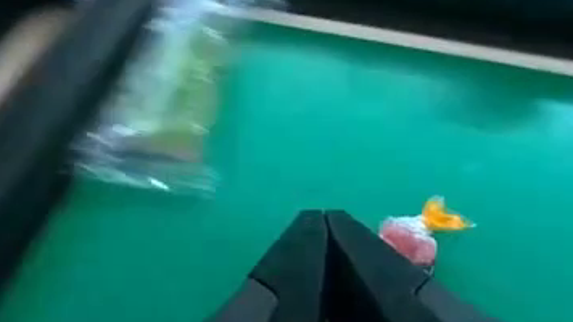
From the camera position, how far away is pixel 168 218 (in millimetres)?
124

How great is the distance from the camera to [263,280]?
0.243ft

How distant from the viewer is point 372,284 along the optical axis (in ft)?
0.244

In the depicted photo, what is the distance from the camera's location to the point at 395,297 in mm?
70

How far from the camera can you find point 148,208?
0.412ft

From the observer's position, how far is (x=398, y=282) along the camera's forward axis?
0.074 metres
